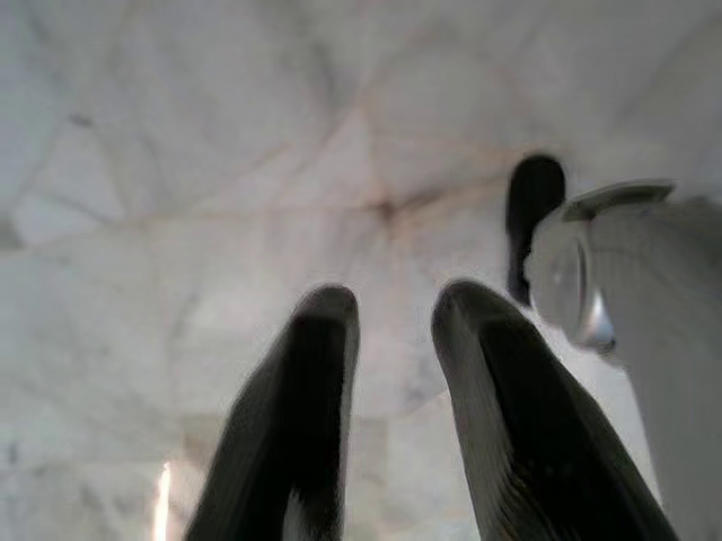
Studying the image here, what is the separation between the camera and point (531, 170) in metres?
0.532

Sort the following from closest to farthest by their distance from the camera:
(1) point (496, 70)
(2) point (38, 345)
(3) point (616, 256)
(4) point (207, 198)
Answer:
(3) point (616, 256), (1) point (496, 70), (4) point (207, 198), (2) point (38, 345)

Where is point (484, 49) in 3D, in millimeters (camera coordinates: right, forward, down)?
(159, 601, -292)

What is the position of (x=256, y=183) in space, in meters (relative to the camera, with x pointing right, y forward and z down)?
(-0.154, 0.662, -0.127)

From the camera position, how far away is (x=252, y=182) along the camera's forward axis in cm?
66.2

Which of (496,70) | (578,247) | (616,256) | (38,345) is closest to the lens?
(616,256)

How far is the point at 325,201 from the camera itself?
65.7cm

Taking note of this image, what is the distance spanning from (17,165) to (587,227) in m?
0.852

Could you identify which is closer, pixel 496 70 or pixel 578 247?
pixel 578 247

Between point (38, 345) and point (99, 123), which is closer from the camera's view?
point (99, 123)

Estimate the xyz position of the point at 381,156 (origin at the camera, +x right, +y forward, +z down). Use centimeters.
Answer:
(2.5, 63.3, -15.8)

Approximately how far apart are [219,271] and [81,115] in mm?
311

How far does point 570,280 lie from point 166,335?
67.1 cm

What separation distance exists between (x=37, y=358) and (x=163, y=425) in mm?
266

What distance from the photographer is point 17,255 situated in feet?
2.600

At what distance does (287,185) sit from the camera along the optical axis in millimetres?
658

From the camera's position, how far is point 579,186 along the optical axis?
609 millimetres

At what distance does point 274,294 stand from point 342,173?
0.210 m

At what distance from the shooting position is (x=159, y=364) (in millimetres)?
773

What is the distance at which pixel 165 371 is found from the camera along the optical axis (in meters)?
0.774

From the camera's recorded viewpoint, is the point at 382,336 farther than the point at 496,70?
Yes

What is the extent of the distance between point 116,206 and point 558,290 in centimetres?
67.1

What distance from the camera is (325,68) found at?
0.619m
